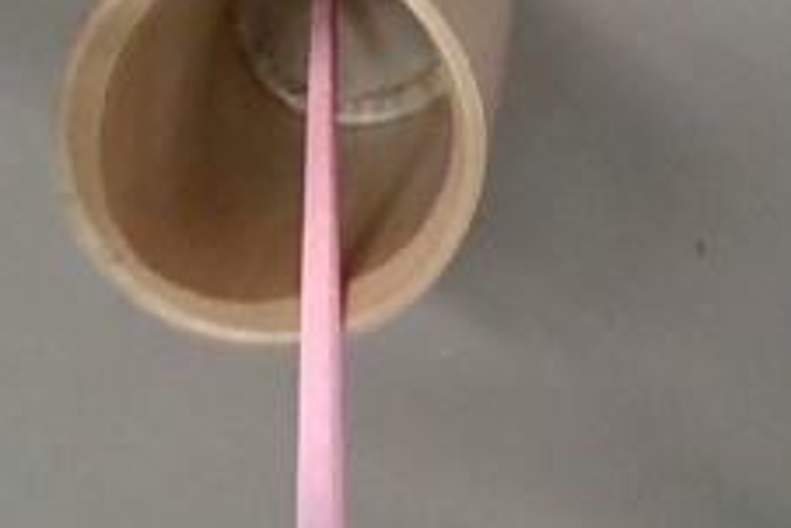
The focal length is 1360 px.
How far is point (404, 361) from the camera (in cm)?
40.3
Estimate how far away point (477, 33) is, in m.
0.273
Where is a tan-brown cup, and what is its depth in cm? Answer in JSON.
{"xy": [180, 82], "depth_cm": 30.6}
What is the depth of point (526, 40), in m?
0.361
